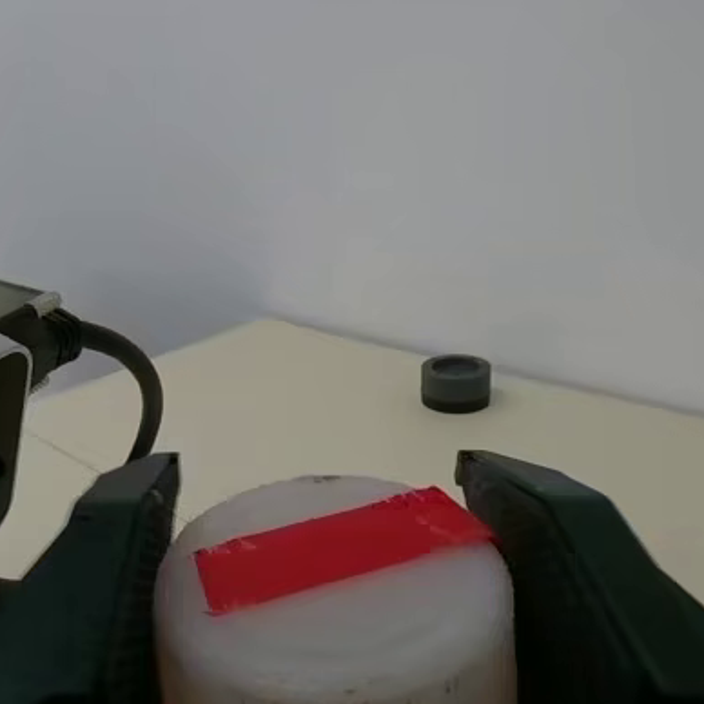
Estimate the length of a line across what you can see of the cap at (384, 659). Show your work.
Real size ~ 3.7 cm
Edge pixels: (160, 659), (514, 659)
Apparent size = 514 - 160 = 354 px
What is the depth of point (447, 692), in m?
0.069
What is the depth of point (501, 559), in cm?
8.0
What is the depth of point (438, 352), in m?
0.713
